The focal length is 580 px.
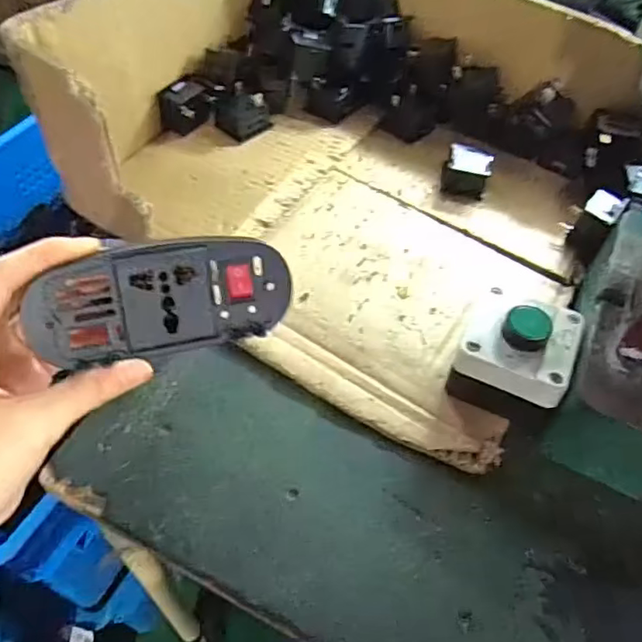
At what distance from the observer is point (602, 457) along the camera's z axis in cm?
34.5

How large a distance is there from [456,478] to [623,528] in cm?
10.1

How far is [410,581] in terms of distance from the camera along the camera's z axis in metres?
0.33

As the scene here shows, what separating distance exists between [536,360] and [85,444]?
0.28 m

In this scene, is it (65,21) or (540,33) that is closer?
(65,21)

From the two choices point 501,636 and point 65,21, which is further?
point 65,21

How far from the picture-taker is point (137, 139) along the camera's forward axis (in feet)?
1.71

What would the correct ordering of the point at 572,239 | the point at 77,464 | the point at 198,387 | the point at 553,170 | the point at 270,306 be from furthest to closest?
the point at 553,170 > the point at 572,239 > the point at 198,387 > the point at 77,464 > the point at 270,306

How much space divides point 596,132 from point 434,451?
1.055 feet

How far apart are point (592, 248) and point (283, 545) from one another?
0.34 metres

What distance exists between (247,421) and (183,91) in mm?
313

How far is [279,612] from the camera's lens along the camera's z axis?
0.31 metres

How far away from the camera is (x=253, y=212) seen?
47.3cm

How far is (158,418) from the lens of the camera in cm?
36.9

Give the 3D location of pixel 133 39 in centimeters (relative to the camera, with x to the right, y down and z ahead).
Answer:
(-15.0, -22.6, 46.3)

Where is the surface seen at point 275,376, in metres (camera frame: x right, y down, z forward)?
(-0.031, 0.038, 0.396)

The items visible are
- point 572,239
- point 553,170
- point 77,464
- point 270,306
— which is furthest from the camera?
point 553,170

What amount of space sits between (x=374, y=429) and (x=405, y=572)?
0.09m

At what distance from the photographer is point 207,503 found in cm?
34.1

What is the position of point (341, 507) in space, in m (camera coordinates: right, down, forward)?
(0.012, 0.112, 0.347)

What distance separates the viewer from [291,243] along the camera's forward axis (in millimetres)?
461

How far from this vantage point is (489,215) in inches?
19.69
